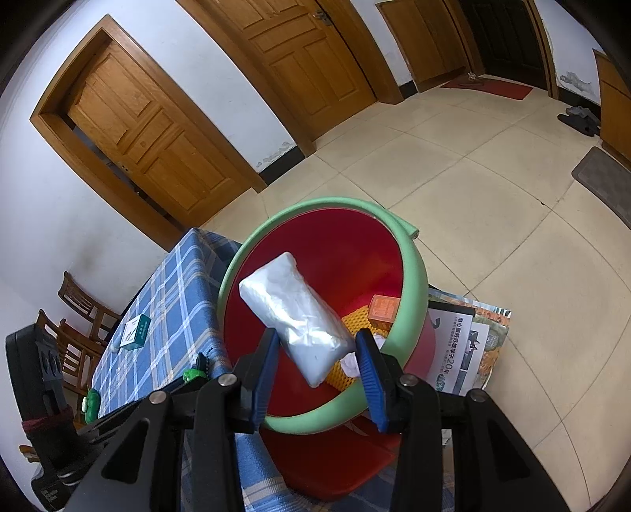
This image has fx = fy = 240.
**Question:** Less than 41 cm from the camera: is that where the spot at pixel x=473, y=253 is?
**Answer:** no

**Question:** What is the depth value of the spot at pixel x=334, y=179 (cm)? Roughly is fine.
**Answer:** The spot at pixel x=334, y=179 sits about 129 cm away.

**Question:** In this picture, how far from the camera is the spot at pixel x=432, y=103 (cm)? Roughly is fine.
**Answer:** 129 cm or so.

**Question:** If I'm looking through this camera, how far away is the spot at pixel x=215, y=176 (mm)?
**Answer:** 1715 mm or so.

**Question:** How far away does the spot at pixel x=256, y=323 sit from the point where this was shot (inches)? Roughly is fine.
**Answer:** Estimated at 13 in.

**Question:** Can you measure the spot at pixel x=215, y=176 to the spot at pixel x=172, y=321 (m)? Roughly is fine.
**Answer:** Best guess: 1.78 m.

